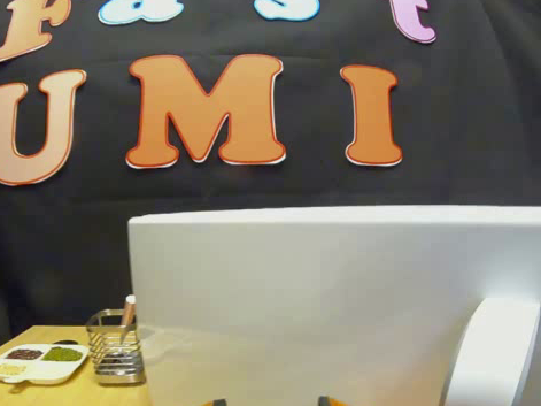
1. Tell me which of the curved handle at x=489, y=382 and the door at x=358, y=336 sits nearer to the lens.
The curved handle.
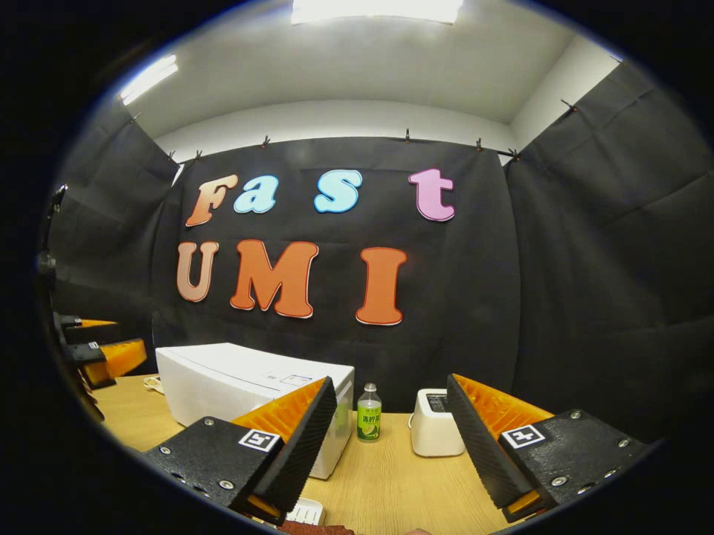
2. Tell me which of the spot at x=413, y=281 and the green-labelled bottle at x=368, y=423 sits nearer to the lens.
The green-labelled bottle at x=368, y=423.
